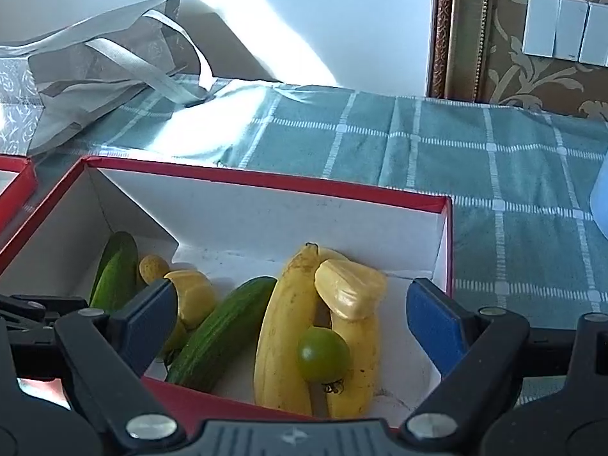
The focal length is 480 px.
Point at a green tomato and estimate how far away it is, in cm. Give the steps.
Location: (323, 356)
Edges: (298, 355), (350, 355)
Apparent size = 350 - 298 = 52 px
Physical size: about 3.1 cm
Distance = focal length * physical size / apparent size = 480 * 3.1 / 52 = 28.6 cm
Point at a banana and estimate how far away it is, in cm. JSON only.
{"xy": [281, 388], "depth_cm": 27.5}
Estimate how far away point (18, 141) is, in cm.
51.0
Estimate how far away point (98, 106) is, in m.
0.620
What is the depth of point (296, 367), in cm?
28.5
